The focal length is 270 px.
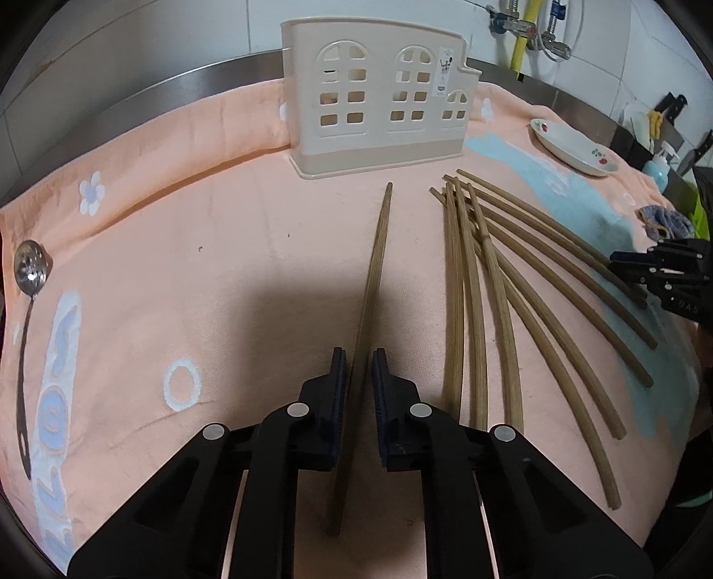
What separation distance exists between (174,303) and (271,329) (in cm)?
6.9

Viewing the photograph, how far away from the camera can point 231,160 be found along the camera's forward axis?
0.775 feet

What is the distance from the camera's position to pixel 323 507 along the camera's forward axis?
84 mm

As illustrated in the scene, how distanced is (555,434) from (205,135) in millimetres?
350

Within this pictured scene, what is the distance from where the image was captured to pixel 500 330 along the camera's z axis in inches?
5.43

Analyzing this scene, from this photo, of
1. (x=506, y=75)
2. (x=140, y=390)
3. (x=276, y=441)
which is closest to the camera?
(x=276, y=441)

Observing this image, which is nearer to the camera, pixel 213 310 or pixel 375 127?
pixel 213 310

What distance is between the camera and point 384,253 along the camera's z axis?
17.1 cm

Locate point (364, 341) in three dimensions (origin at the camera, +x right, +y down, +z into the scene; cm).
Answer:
(0.3, 2.6, 13.3)

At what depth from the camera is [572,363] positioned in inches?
4.86

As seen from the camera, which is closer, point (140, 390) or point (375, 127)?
point (140, 390)

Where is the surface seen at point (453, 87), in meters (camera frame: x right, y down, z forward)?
(0.090, -0.190, 0.199)

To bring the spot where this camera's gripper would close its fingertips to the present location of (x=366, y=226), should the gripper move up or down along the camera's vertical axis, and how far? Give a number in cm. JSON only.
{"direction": "up", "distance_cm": 7.8}

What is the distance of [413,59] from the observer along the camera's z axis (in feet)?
0.531

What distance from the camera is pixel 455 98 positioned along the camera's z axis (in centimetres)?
20.9

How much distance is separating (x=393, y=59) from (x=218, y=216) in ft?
0.615

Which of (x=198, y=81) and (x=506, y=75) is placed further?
(x=506, y=75)

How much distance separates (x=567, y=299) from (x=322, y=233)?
0.590ft

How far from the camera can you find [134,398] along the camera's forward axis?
102 millimetres

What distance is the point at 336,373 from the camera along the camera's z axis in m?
0.101

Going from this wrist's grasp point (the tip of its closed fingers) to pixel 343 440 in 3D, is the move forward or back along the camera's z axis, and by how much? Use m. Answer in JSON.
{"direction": "back", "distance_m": 0.027}

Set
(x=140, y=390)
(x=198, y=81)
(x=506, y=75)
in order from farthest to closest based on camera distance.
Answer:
(x=506, y=75)
(x=198, y=81)
(x=140, y=390)

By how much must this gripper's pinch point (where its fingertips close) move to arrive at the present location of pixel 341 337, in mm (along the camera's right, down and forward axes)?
(-8, -10, 4)

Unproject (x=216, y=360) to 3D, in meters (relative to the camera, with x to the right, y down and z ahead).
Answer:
(-0.072, 0.036, 0.122)

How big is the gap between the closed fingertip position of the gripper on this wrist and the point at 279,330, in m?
0.042

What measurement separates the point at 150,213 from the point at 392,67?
248mm

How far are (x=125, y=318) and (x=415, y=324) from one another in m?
0.184
